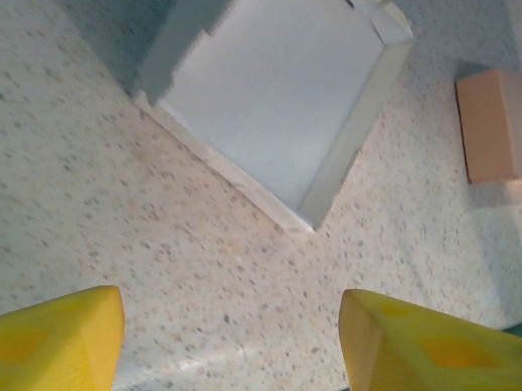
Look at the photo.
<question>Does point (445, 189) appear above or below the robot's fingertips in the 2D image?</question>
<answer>Above</answer>
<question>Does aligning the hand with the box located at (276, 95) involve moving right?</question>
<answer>Yes</answer>
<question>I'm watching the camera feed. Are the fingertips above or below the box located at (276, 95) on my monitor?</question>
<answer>Below</answer>
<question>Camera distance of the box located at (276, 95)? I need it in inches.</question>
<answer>11.1</answer>
